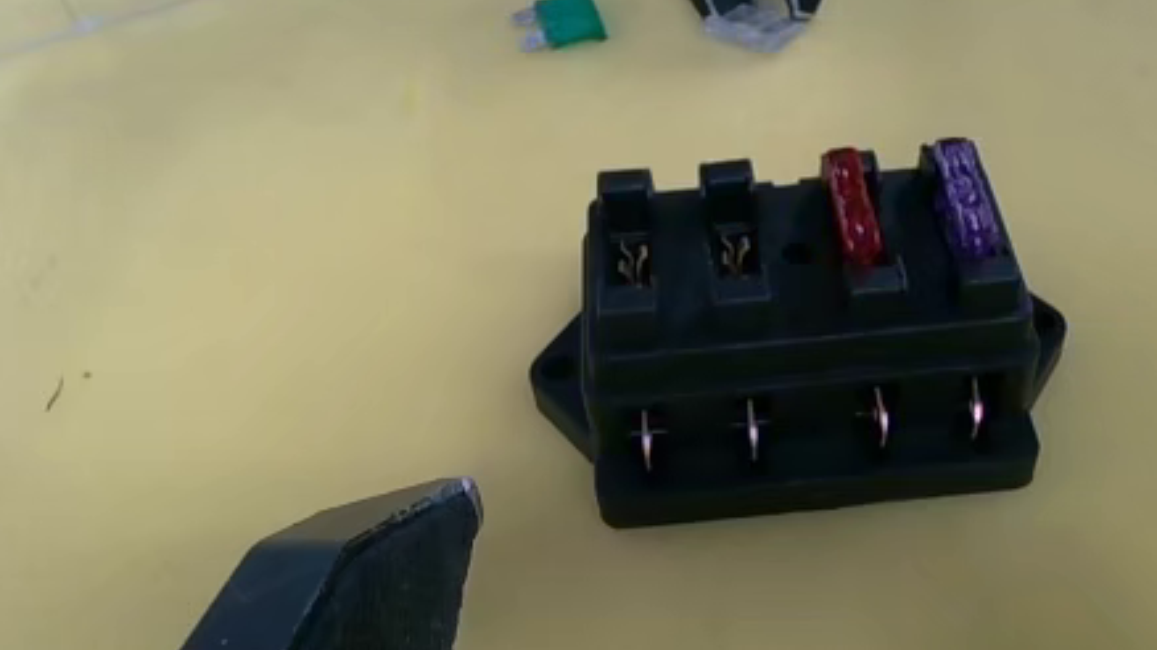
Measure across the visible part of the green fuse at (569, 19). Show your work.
Physical span ≈ 1.7 cm
Opposite edges: (524, 38), (595, 9)
Span in the image = √((595 - 524)² + (38 - 9)²) = 77 px
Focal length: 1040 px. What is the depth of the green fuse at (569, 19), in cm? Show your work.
Depth = focal length × physical span / span in the image = 1040 × 1.7 / 77 = 23.0 cm
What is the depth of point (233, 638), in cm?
6.5
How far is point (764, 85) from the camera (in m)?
0.210
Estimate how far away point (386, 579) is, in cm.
7.8
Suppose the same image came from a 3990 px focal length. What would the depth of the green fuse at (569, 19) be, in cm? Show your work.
Depth = focal length × physical span / span in the image = 3990 × 1.7 / 77 = 88.1 cm
